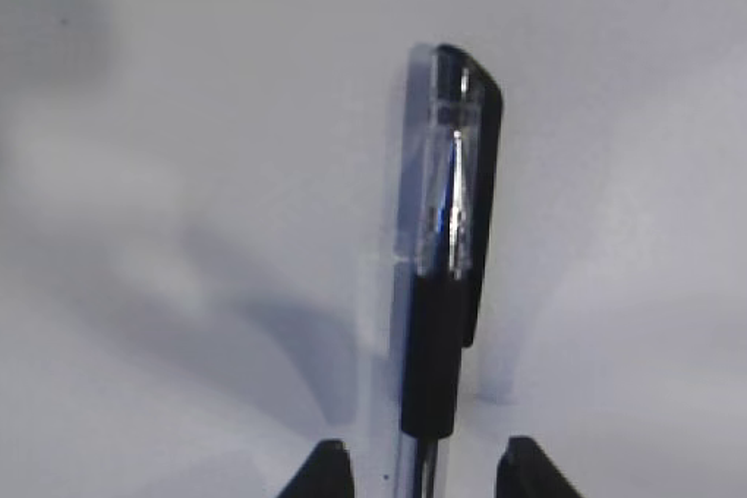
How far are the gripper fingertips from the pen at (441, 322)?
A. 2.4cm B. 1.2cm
A
